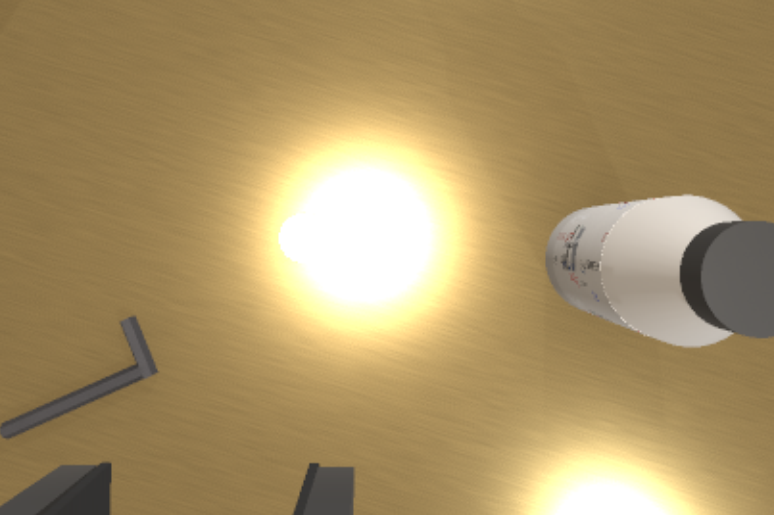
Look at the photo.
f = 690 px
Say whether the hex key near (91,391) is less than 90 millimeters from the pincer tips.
Nope.

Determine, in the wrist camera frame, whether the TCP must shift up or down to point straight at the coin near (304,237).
Go up to aim at the coin near (304,237).

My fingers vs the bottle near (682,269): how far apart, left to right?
Just about 107 millimeters right.

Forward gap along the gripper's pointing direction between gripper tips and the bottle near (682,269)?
79 millimeters more.

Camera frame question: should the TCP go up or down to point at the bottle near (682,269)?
Up, toward the bottle near (682,269).

